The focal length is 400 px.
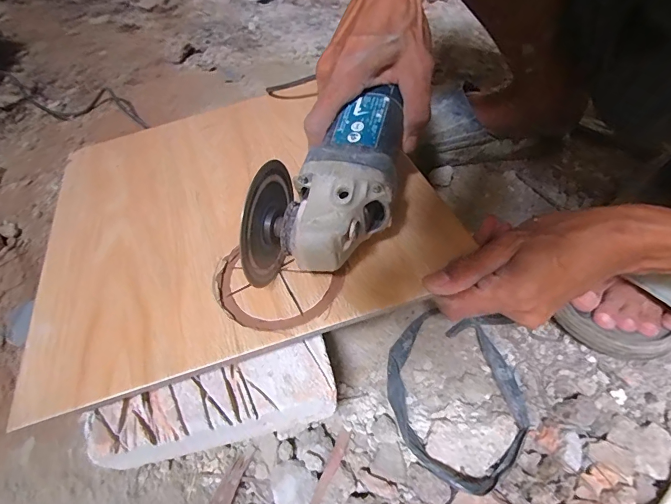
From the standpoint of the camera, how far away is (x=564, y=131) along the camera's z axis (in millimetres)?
577

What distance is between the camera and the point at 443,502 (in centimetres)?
33.5

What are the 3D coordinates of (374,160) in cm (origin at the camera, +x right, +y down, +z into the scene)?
(2.8, -6.6, 29.7)

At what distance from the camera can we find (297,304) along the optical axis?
0.33 metres

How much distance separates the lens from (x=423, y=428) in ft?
1.21

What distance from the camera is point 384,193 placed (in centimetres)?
29.7

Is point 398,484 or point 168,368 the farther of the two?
point 398,484

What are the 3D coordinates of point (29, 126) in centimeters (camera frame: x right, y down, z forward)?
(-57.8, -23.7, 72.6)

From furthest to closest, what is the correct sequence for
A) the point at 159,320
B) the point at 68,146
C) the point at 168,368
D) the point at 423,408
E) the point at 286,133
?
the point at 68,146 → the point at 286,133 → the point at 423,408 → the point at 159,320 → the point at 168,368

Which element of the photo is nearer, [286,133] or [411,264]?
[411,264]

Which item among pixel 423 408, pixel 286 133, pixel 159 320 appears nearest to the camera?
pixel 159 320

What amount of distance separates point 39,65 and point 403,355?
0.96 meters

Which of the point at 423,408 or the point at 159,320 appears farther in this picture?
the point at 423,408

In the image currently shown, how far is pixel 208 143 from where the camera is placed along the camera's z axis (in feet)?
1.68

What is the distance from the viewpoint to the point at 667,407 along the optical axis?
1.246ft

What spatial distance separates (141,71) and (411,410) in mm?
780

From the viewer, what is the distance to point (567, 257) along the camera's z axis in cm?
29.2

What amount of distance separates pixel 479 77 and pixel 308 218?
0.62m

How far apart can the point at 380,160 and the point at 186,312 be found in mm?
201

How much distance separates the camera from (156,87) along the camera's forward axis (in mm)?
721

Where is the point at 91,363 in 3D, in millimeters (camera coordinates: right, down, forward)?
(-198, 90, 310)

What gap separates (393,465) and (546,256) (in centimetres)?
21.2

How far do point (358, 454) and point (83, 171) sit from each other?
0.46m
